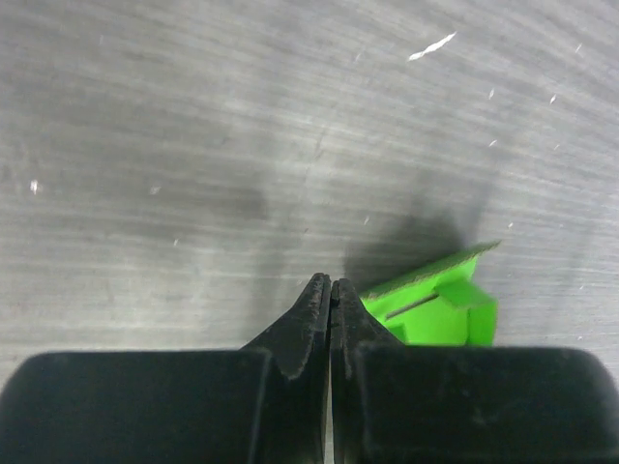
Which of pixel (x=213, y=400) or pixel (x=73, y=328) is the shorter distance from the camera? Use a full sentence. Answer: Comparing pixel (x=213, y=400) with pixel (x=73, y=328), the nearer to the camera is pixel (x=213, y=400).
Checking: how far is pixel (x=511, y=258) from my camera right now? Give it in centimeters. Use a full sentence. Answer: The distance between the lens and pixel (x=511, y=258) is 24.4 cm.
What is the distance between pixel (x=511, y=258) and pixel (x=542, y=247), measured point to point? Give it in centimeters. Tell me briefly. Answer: Straight-line distance, pixel (x=511, y=258) to pixel (x=542, y=247): 2.5 cm.
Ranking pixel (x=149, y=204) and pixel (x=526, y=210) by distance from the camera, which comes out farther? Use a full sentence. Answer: Ranking pixel (x=149, y=204) and pixel (x=526, y=210) by depth, the farther comes out as pixel (x=526, y=210).
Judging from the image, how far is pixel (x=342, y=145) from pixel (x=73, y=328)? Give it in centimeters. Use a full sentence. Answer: The distance of pixel (x=342, y=145) from pixel (x=73, y=328) is about 12.9 cm.
